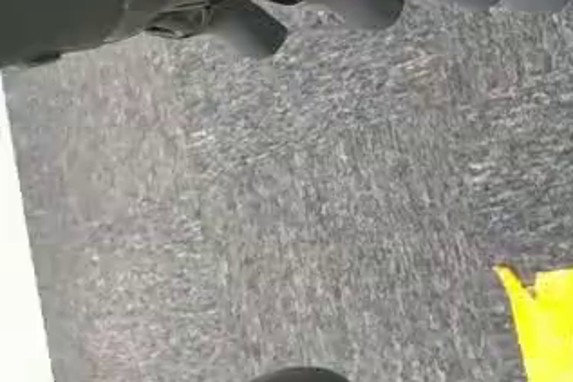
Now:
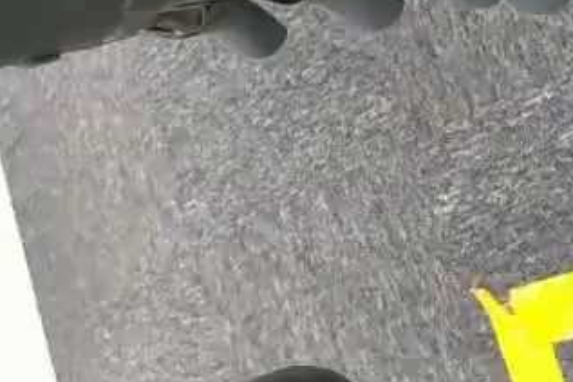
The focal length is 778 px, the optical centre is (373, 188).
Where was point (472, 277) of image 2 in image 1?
[497, 255]
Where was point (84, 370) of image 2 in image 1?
[68, 289]
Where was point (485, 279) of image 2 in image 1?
[510, 259]
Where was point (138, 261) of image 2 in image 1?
[136, 187]
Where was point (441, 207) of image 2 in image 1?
[473, 176]
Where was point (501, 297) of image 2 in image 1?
[526, 280]
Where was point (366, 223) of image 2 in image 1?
[386, 182]
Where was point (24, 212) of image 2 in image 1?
[19, 119]
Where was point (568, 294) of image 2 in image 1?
out of view
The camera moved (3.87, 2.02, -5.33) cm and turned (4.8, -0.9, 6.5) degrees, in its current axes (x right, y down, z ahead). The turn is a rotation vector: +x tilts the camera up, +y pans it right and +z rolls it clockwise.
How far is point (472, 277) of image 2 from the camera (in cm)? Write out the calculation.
Same point in image 1: (497, 255)
Lens distortion: small
With the camera's turn undone = (497, 255) rotated by (-4.8, 0.9, -6.5) degrees = (521, 306)
Parallax in x = 521 − 472 = 49 px
Pixels from centre = 521 − 373 = 148 px
Depth = (focal length × move right − pixels from centre × move ahead) / parallax = (778 × 3.87 − 148 × (-5.33)) / 49 = (3010.86 − (-788.84)) / 49 = 3799.7 / 49 = 77.5 cm
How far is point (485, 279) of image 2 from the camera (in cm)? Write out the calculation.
Same point in image 1: (510, 259)
Lens distortion: small
With the camera's turn undone = (510, 259) rotated by (-4.8, 0.9, -6.5) degrees = (535, 309)
Parallax in x = 535 − 485 = 50 px
Pixels from centre = 535 − 373 = 162 px
Depth = (focal length × move right − pixels from centre × move ahead) / parallax = (778 × 3.87 − 162 × (-5.33)) / 50 = (3010.86 − (-863.46)) / 50 = 3874.32 / 50 = 77.5 cm
